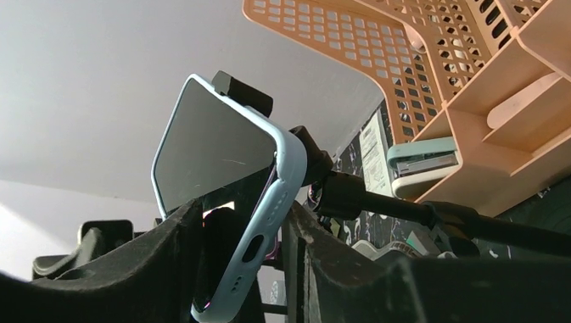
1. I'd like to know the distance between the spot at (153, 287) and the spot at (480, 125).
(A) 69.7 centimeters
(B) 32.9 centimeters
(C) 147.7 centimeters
(B)
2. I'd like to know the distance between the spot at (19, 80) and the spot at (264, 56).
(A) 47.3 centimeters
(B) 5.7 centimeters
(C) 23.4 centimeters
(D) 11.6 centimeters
(A)
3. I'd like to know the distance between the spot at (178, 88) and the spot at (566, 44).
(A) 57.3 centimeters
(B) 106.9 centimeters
(A)
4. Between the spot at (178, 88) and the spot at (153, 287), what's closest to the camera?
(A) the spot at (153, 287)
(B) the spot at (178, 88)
(A)
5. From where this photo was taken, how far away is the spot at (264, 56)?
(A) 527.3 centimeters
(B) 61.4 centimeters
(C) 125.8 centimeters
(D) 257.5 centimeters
(B)
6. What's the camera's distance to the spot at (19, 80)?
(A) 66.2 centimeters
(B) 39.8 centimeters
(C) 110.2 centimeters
(A)
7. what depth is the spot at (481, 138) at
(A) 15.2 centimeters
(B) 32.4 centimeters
(B)
